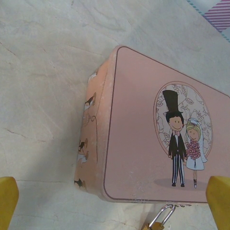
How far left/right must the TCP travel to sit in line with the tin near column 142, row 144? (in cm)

3.5 to the right

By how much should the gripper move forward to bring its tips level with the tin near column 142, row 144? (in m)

0.105

